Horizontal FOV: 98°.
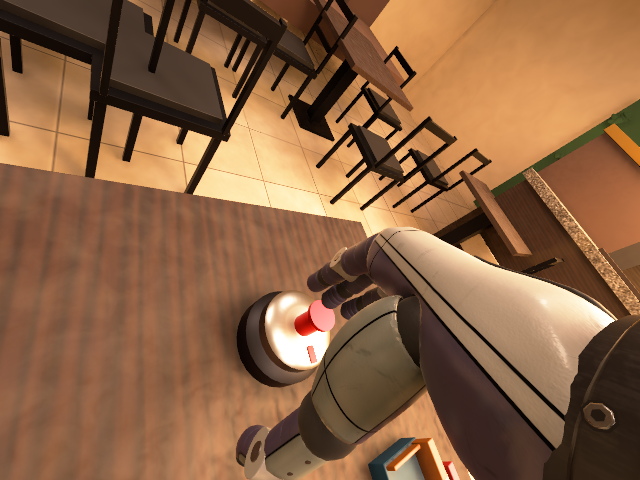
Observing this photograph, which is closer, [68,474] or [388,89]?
[68,474]

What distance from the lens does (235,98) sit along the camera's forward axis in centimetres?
212.3

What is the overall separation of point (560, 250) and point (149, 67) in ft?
9.597

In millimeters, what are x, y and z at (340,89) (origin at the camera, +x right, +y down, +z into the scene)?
(186, -1367, 2509)

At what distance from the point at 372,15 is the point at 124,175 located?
4.103 metres

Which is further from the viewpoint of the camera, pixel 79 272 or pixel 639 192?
pixel 639 192

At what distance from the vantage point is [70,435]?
0.881 feet

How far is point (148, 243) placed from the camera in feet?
1.337

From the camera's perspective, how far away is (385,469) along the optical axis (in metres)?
0.423

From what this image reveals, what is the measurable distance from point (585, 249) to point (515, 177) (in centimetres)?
283.4

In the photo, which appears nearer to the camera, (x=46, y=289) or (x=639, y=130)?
(x=46, y=289)

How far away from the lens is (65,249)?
341 mm

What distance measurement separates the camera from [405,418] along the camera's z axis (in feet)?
1.791

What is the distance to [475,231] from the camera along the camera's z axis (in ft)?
8.105

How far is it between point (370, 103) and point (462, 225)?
1.501 m

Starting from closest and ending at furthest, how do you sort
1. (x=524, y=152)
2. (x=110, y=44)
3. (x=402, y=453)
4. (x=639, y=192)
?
1. (x=402, y=453)
2. (x=110, y=44)
3. (x=639, y=192)
4. (x=524, y=152)

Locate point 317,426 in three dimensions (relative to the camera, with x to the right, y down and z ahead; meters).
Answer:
(-0.001, 0.059, 0.087)

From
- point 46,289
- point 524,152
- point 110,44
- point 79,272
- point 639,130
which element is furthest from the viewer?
point 524,152

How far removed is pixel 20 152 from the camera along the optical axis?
104.2cm

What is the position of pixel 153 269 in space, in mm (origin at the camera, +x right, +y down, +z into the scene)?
(-237, 42, 394)

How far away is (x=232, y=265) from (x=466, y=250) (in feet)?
9.037

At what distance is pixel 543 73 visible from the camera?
4.413 metres

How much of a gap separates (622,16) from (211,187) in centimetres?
597.5
